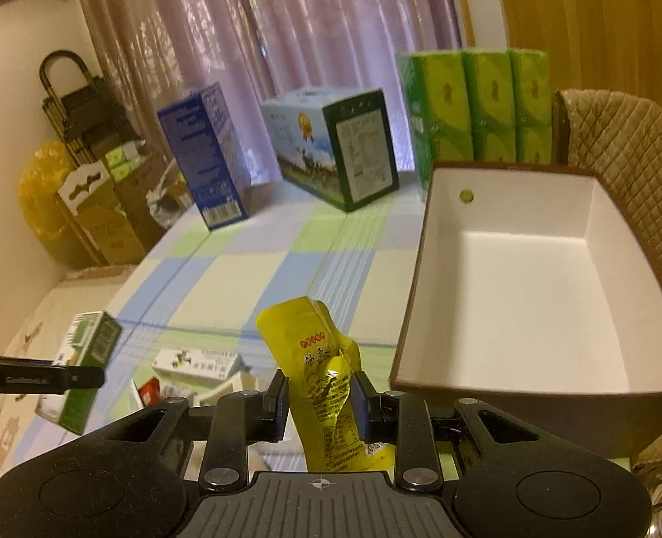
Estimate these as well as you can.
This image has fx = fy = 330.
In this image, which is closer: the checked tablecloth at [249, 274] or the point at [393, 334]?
point at [393, 334]
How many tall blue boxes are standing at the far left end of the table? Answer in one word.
One
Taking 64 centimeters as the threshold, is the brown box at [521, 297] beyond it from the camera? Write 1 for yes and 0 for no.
0
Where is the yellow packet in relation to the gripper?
The yellow packet is between the two black jaws of the gripper.
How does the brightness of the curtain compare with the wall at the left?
The curtain is lit from behind and glows in places, while the wall at the left is dimmer.
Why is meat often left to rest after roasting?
So it keeps more of its juices
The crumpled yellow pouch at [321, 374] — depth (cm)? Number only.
13.3
